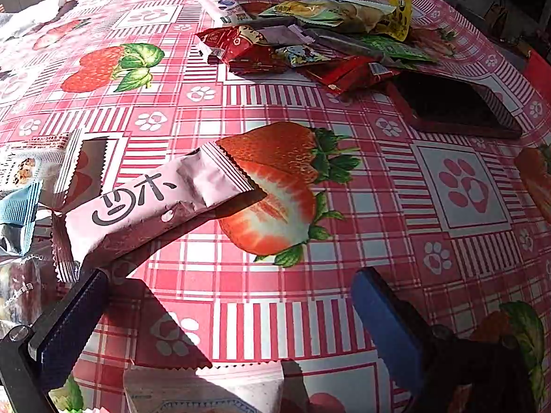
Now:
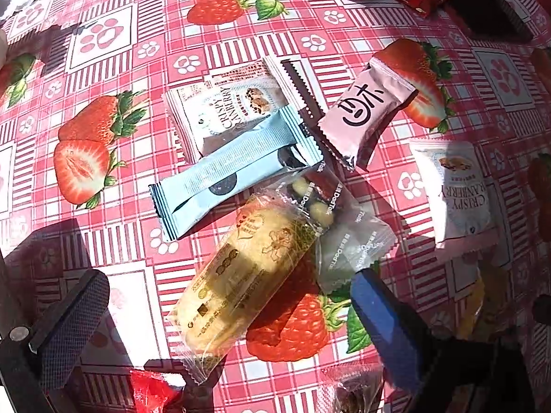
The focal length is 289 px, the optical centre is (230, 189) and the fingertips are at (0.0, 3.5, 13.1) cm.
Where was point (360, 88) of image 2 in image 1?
[148, 177]
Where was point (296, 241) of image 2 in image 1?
out of view
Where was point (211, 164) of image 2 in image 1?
out of view
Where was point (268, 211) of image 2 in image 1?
out of view
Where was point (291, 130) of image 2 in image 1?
[25, 209]
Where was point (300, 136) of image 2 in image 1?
[28, 218]
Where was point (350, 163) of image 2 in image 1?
[78, 272]
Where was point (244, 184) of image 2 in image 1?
out of view
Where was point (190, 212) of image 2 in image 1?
out of view
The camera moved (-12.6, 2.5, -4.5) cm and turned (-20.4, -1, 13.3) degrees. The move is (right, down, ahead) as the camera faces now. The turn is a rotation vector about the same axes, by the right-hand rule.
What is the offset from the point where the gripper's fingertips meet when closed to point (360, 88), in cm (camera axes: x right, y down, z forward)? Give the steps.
Match in image 1: (148, 177)
Lens distortion: too large to triangulate
Estimated depth ≈ 16.7 cm
Right of the camera ≈ 8.5 cm
Down from the camera ≈ -6.6 cm
From the fingertips = (right, down, depth) − fingertips = (8.5, -6.6, 16.7) − (0.0, 3.5, 13.1) = (8.5, -10.1, 3.6) cm
Between the fingers? no
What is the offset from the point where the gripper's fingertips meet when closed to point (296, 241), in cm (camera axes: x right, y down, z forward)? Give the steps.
Match in image 1: out of view, so can't triangulate
Estimated depth ≈ 13.7 cm
Right of the camera ≈ 3.2 cm
Down from the camera ≈ 2.6 cm
From the fingertips = (right, down, depth) − fingertips = (3.2, 2.6, 13.7) − (0.0, 3.5, 13.1) = (3.2, -0.9, 0.6) cm
Between the fingers? maybe
